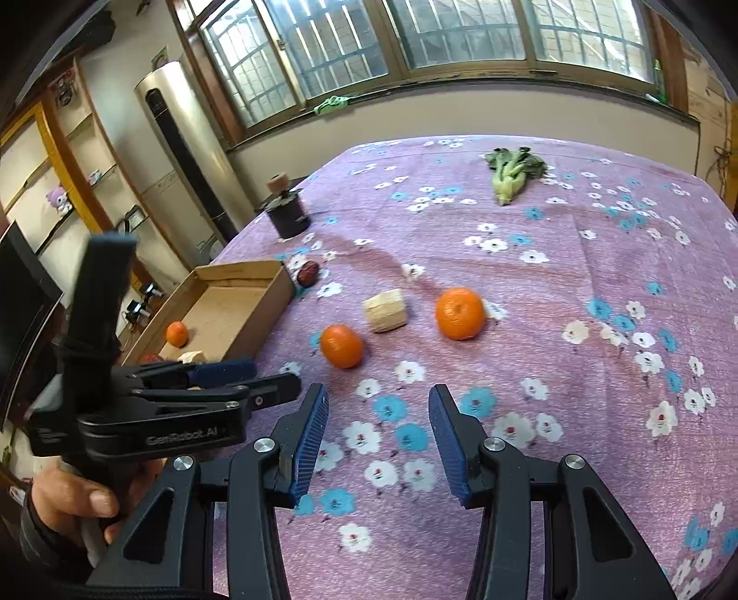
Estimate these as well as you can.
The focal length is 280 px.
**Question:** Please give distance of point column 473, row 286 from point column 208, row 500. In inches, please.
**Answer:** Just about 9 in.

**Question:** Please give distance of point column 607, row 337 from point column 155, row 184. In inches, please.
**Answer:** Just about 96 in.

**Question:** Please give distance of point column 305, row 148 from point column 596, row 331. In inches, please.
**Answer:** Just about 68 in.

